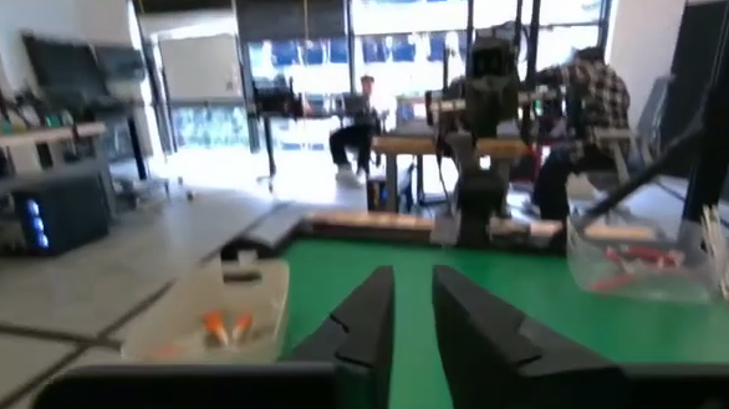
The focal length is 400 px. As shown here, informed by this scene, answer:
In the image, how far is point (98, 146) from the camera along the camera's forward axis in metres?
3.496

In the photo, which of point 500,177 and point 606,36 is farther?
point 606,36

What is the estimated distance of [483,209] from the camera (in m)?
0.756

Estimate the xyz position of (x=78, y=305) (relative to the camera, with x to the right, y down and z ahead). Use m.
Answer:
(-1.600, 0.566, 2.271)

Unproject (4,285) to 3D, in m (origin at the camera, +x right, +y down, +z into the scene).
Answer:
(-2.243, 0.505, 2.542)

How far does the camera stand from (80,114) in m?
3.545

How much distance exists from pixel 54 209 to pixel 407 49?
11.030 feet

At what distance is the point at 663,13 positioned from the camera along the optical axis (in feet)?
11.106

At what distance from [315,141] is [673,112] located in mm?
3406

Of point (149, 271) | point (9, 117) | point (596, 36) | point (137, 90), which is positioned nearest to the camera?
point (149, 271)

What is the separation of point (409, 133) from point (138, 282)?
187.5 cm

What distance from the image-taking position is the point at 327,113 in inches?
164.73

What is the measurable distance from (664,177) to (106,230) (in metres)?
3.720

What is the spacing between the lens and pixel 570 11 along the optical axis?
387.5 centimetres

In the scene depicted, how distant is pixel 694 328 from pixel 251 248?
673mm

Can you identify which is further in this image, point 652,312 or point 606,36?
point 606,36

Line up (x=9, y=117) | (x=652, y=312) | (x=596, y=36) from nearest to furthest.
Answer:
(x=652, y=312), (x=9, y=117), (x=596, y=36)

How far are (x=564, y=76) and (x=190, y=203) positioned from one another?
4.013 metres

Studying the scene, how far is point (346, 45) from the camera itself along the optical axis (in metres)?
4.313

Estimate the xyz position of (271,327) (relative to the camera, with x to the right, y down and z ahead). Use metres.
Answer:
(-0.117, 0.156, 0.509)

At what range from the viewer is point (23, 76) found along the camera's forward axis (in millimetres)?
3484

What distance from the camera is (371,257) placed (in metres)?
0.736

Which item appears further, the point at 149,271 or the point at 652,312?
the point at 149,271
